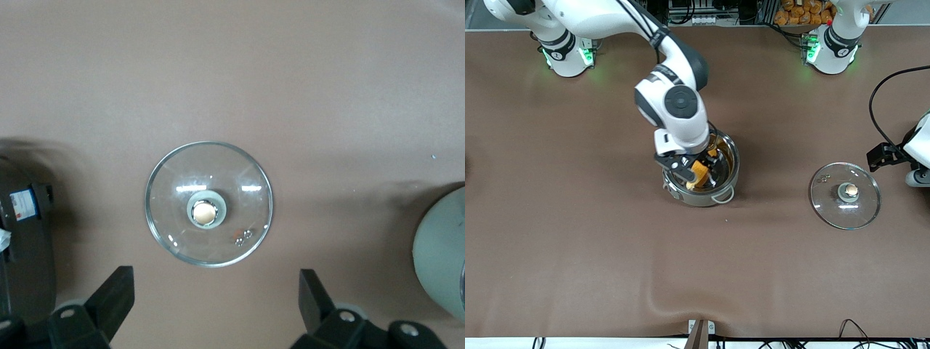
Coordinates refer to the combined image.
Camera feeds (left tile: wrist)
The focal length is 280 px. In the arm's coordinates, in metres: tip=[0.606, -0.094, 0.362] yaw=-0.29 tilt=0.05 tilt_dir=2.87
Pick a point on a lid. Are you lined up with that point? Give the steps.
Lid: pixel (209, 206)
Spot straight below the gripper: (238, 193)
Error right in the image ≈ -0.048 m
Error up in the image ≈ -0.012 m
Image right, in the arm's axes = (cos(yaw), sin(yaw)) = (cos(-0.29), sin(-0.29)) = (0.958, -0.286)
Image up, in the arm's axes = (-sin(yaw), cos(yaw)) = (0.286, 0.958)
Move = error right × image right + error up × image up = -0.048 × (0.958, -0.286) + (-0.012) × (0.286, 0.958) = (-0.049, 0.002) m
New position = tip + move = (0.606, -0.094) + (-0.049, 0.002) = (0.557, -0.092) m
Length of the move = √((-0.049)² + 0.002²) = 0.049 m
Lined up (within 0.02 m)? 0.049 ≥ 0.02, so no
